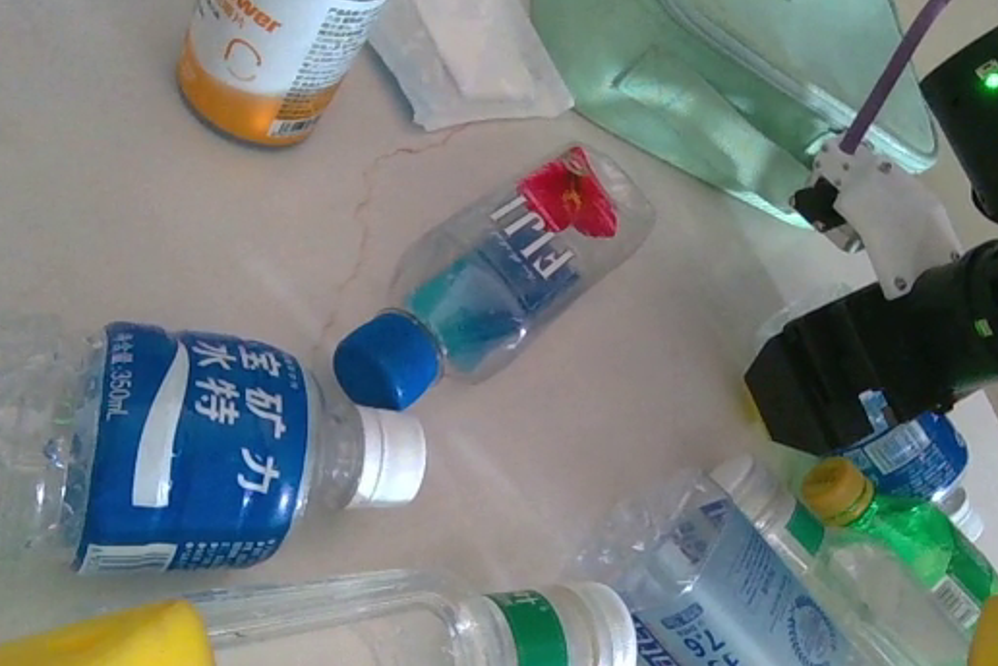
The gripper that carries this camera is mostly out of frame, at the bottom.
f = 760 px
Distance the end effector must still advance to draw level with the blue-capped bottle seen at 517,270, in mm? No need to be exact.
190 millimetres more.
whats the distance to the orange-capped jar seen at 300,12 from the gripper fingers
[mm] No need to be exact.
That's about 215 millimetres.
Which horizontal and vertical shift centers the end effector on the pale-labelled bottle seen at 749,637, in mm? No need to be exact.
Shift it 59 millimetres right and 135 millimetres down.
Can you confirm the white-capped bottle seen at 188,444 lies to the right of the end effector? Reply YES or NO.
NO.
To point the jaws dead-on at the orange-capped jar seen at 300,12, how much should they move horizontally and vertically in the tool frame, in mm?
Move 87 millimetres left and 66 millimetres up.
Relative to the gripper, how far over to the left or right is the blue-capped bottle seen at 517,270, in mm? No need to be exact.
My estimate is 24 millimetres left.
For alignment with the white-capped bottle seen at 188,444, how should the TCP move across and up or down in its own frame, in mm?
You'd move 92 millimetres left and 23 millimetres down.
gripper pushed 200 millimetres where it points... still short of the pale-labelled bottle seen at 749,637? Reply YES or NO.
NO.
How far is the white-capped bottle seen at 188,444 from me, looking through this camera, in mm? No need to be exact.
Somewhere near 176 millimetres.
